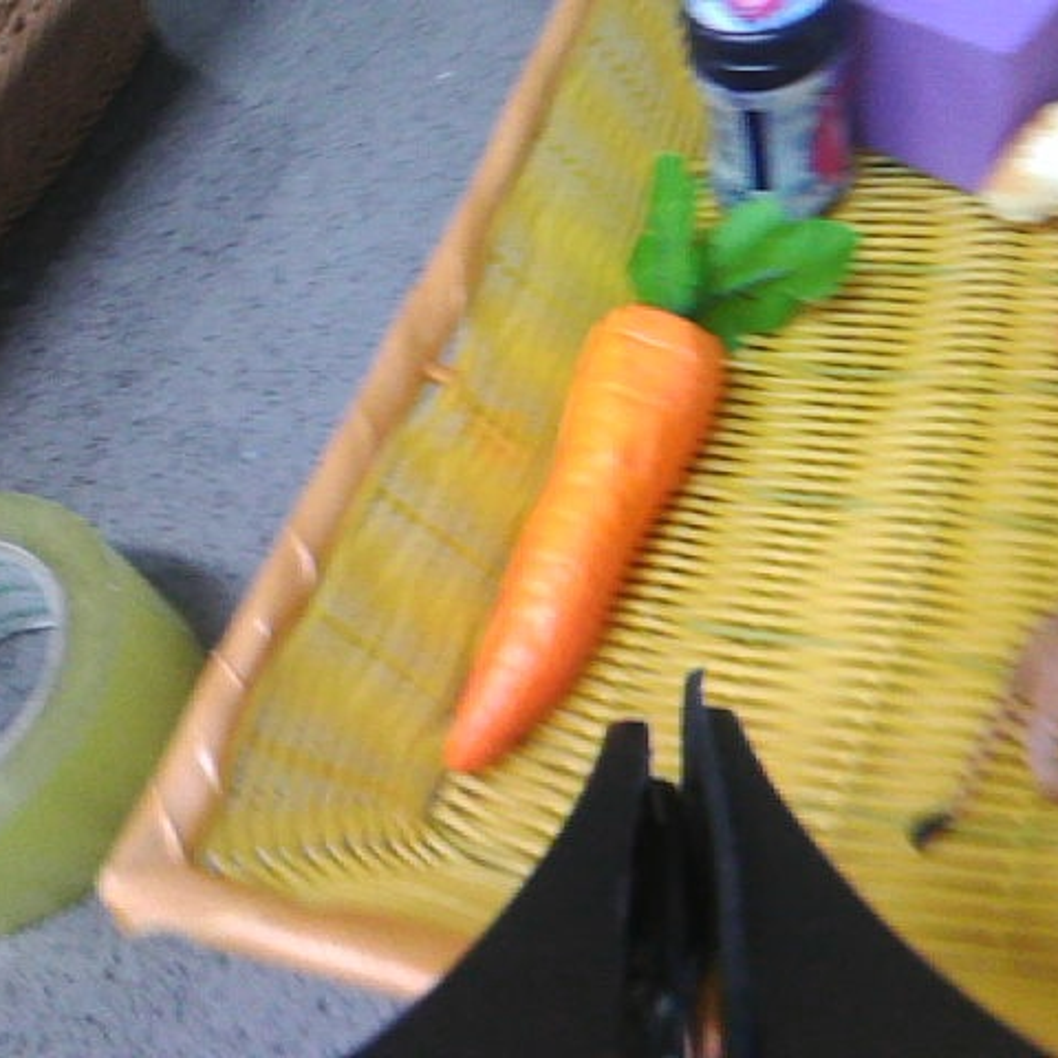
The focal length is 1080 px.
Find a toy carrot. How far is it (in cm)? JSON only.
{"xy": [649, 380], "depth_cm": 29.9}
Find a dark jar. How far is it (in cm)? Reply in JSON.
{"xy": [772, 65], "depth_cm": 30.6}
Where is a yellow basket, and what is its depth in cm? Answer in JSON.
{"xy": [918, 474], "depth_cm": 31.3}
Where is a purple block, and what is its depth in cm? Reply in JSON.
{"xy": [953, 71], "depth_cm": 32.6}
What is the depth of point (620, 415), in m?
0.296
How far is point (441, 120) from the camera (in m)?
0.440
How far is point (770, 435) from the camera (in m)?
0.328
